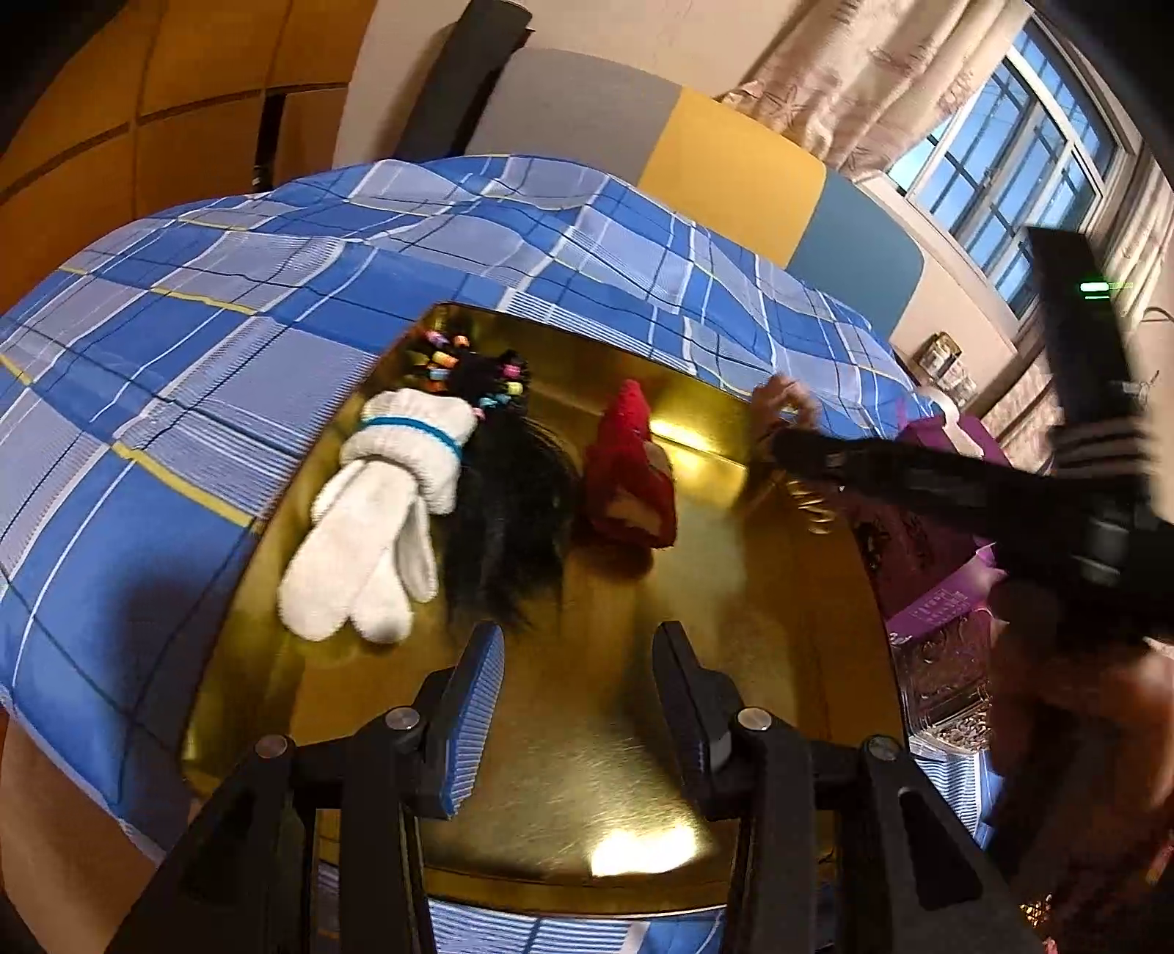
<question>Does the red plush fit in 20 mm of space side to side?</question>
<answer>no</answer>
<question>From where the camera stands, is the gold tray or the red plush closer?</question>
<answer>the gold tray</answer>
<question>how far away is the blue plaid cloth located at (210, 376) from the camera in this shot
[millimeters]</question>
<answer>211 mm</answer>
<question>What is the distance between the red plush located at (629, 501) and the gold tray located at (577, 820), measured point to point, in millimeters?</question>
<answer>141 mm</answer>
